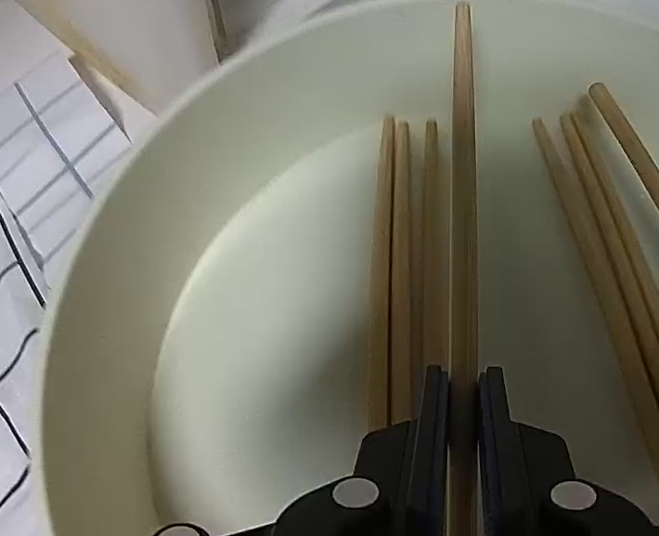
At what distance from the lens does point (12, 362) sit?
22.1 centimetres

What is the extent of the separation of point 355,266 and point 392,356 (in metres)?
0.036

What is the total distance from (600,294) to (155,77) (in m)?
0.213

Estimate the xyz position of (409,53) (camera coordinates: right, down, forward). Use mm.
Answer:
(28, -82, 205)

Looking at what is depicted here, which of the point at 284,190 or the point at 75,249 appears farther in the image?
the point at 284,190

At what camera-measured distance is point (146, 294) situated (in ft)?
0.606

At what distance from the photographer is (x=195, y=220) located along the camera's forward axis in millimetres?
199

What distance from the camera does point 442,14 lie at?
0.636 feet

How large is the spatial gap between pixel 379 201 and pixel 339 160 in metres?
0.025

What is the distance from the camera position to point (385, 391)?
0.595 ft

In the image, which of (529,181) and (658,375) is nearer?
(658,375)

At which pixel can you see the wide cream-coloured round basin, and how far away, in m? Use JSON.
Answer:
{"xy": [109, 289], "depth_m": 0.166}

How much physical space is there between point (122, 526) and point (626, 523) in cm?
13.9

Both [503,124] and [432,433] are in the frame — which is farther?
[503,124]

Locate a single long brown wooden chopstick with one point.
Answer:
[462, 176]

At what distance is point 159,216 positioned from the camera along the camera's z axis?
0.596 ft

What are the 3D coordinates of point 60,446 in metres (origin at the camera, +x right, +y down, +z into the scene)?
(-0.074, 0.047, 0.135)

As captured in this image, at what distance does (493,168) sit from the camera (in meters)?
0.218

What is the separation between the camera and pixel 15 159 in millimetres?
265
